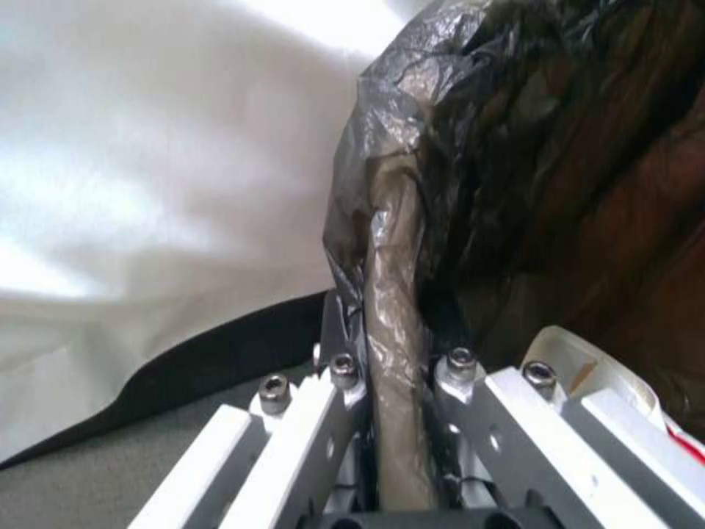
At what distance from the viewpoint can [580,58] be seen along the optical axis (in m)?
0.135

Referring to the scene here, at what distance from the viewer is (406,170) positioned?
0.362 ft

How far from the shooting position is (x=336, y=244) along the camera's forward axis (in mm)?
130

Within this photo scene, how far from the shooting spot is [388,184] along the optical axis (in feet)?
0.362

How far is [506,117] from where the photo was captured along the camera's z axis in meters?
0.139

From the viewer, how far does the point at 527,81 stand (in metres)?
0.133

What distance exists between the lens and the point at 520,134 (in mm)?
145

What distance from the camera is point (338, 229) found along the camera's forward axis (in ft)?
0.419
